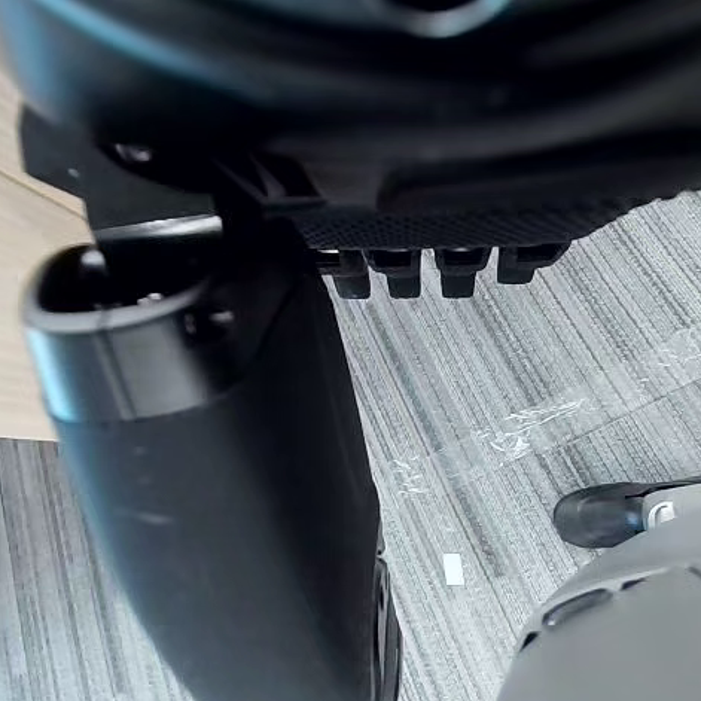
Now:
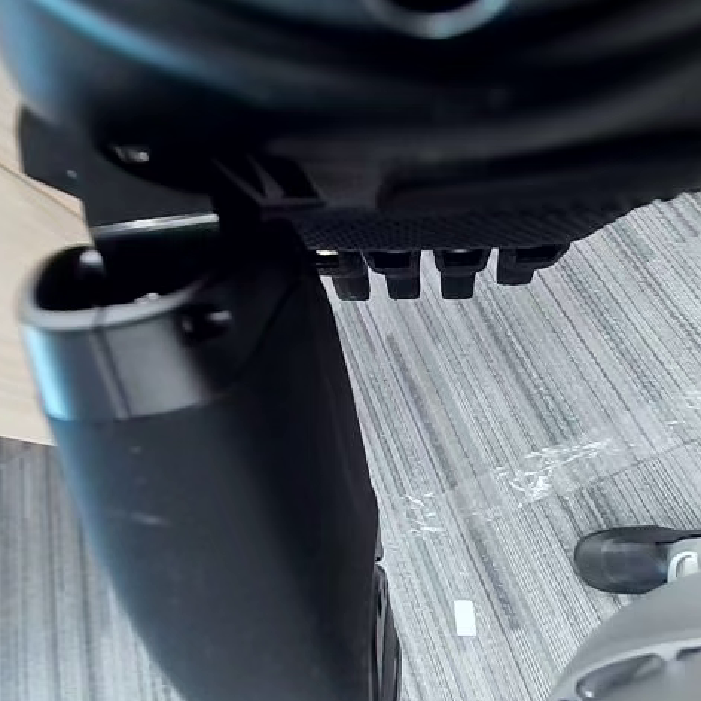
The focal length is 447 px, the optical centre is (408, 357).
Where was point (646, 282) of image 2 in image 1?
[620, 239]
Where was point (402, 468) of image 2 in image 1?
[388, 434]
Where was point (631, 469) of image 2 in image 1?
[605, 426]
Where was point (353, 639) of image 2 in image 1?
on the gripper
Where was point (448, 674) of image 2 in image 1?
[440, 620]
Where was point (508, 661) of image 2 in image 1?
[493, 606]
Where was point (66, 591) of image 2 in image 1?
[75, 563]
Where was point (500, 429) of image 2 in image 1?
[481, 392]
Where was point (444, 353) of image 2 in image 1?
[423, 319]
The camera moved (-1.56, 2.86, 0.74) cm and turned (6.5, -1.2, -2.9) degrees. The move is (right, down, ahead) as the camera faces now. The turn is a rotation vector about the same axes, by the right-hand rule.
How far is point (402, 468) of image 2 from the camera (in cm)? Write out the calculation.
Match in image 1: (388, 434)
Lens distortion: small
With the camera's turn undone = (388, 434) rotated by (-6.5, 1.2, 2.9) degrees = (392, 486)
Disparity in y = 486 - 468 = 18 px
Pixels from centre = 486 - 357 = 129 px
Depth = (focal length * move down - pixels from centre * move ahead) / disparity = (447 * 2.86 - 129 * 0.74) / 18 = (1278.42 - 95.46) / 18 = 1182.96 / 18 = 65.7 cm
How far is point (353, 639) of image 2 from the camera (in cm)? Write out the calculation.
Match in image 1: it moves with the camera, so can't triangulate
Estimated depth ~ 6.7 cm
